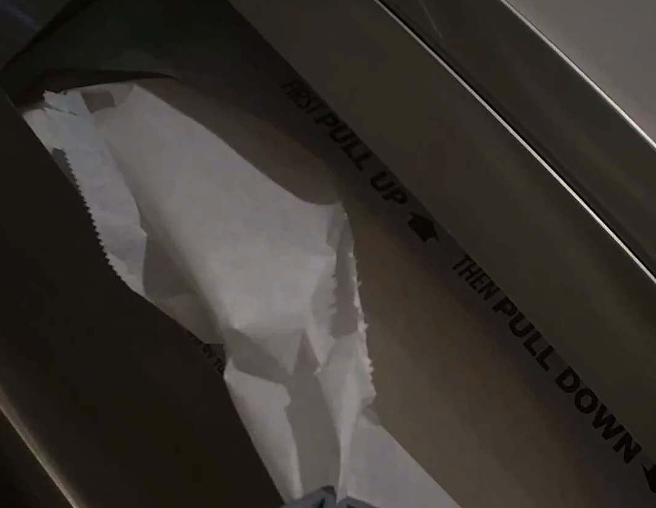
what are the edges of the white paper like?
jagged, zigzag teeth
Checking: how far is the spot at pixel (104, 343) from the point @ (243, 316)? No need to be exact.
The point @ (243, 316) lies at a distance from the spot at pixel (104, 343) of about 68 mm.
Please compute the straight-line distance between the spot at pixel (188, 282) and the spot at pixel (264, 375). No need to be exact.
In the real scene, the spot at pixel (188, 282) and the spot at pixel (264, 375) are separated by 37 mm, point to point.
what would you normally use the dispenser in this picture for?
it's for holding paper sheets so people can pull them out one at a time.
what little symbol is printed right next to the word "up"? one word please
arrow
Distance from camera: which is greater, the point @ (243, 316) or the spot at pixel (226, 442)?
Of the point @ (243, 316) and the spot at pixel (226, 442), the more remote from the camera is the spot at pixel (226, 442).
